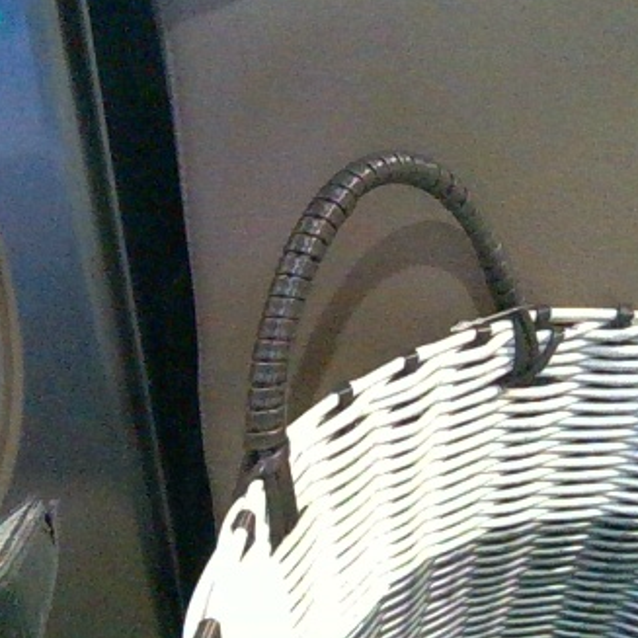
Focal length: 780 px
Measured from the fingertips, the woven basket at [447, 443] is 23.4 centimetres away.
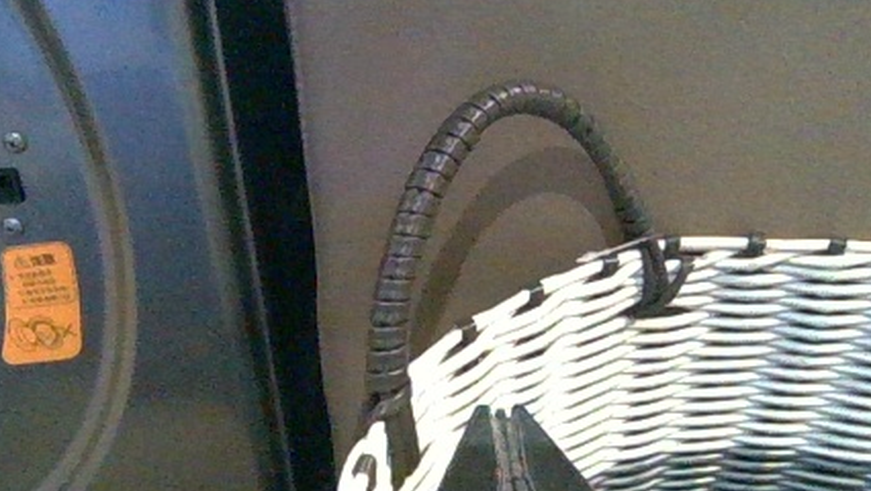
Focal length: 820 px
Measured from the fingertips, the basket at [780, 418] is 32.0 centimetres away.
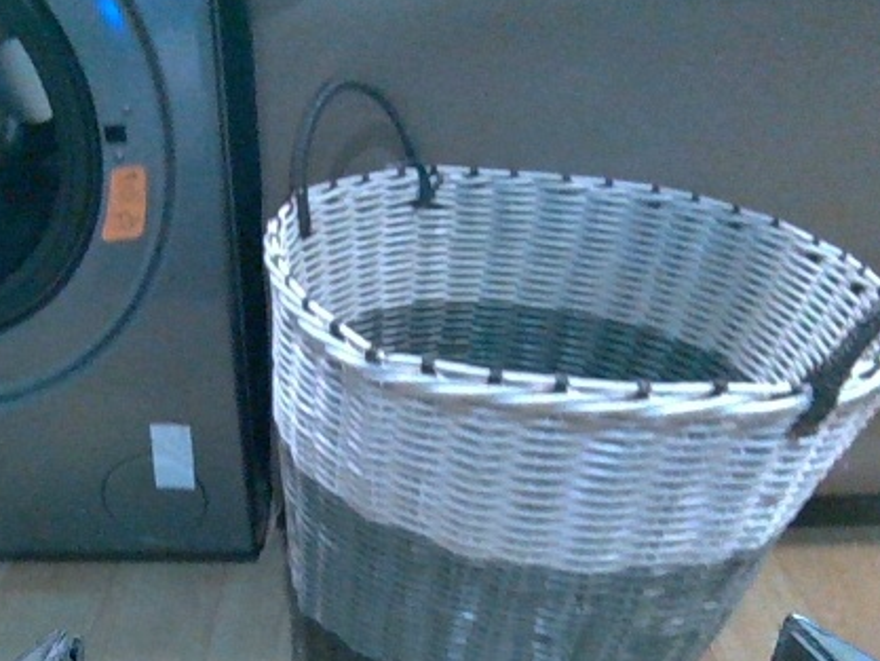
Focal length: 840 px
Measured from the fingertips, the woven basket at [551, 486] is 39.3 centimetres away.
